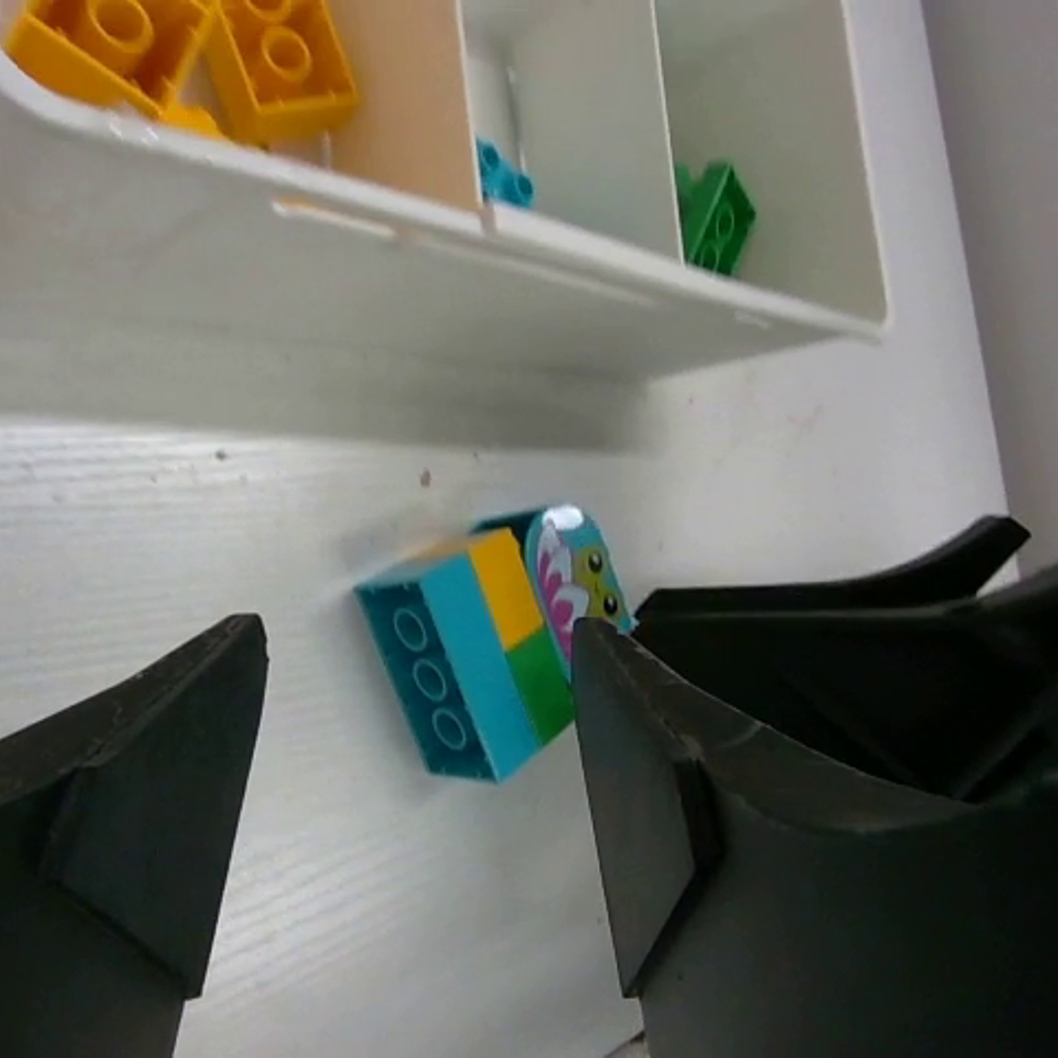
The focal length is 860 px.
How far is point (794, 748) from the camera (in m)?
0.090
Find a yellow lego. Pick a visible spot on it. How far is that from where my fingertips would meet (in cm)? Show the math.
Where the fingertips would meet: pixel (429, 636), depth ~ 14.9 cm
Yellow lego: pixel (278, 67), depth ~ 23.2 cm
Forward = object depth - fingertip depth = 23.2 - 14.9 = 8.3 cm
Right of the fingertips ~ -4.4 cm
Down from the fingertips ~ -14.5 cm
Distance = sqrt(forward**2 + right**2 + down**2) = sqrt(8.3**2 + (-4.4)**2 + (-14.5)**2) = 17.3 cm
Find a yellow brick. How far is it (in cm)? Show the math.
Location: (494, 552)
Edges: (488, 535), (526, 638)
Apparent size = sqrt((526 - 488)**2 + (638 - 535)**2) = 110 px
True size ~ 3.3 cm
Depth = focal length * true size / apparent size = 860 * 3.3 / 110 = 25.8 cm
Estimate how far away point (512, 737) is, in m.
0.247
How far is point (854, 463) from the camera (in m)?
0.485
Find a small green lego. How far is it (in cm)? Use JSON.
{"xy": [715, 203], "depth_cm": 31.1}
